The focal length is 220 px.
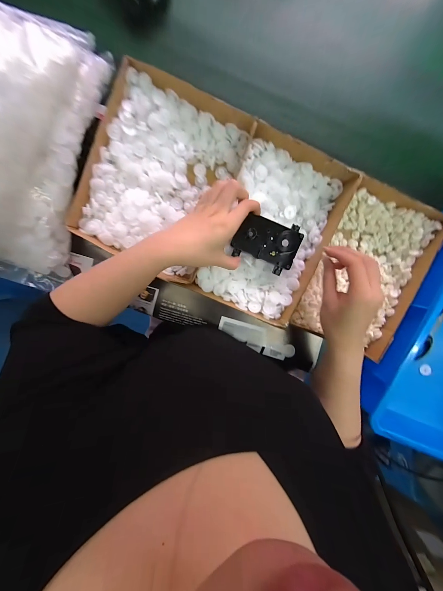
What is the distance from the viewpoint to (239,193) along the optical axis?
303 mm

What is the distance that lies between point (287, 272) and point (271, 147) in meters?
0.198

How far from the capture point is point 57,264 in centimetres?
36.2

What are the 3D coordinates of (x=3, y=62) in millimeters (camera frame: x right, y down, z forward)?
(-231, -245, 236)

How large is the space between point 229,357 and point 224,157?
333mm

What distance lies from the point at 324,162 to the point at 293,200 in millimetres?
65

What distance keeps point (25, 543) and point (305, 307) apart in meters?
0.400

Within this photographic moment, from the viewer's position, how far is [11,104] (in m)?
0.251

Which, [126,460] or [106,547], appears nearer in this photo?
[106,547]

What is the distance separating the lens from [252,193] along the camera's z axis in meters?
0.358

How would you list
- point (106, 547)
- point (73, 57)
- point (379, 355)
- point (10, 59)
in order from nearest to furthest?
point (106, 547)
point (10, 59)
point (73, 57)
point (379, 355)

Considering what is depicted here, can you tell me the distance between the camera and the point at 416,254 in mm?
375

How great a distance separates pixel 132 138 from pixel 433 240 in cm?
49.8

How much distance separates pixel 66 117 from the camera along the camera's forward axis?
304mm

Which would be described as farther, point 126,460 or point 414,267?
point 414,267

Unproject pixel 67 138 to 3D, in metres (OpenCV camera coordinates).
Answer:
(-0.212, -0.216, 0.308)

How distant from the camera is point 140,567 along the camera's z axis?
125 mm

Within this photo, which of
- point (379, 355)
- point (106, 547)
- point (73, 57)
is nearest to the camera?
point (106, 547)

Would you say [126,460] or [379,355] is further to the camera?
[379,355]

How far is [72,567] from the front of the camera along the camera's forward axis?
0.401ft

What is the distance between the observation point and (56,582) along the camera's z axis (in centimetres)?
11.8

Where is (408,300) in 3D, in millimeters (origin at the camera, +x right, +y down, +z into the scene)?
(306, 8, 366)

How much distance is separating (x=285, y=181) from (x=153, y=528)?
423 mm
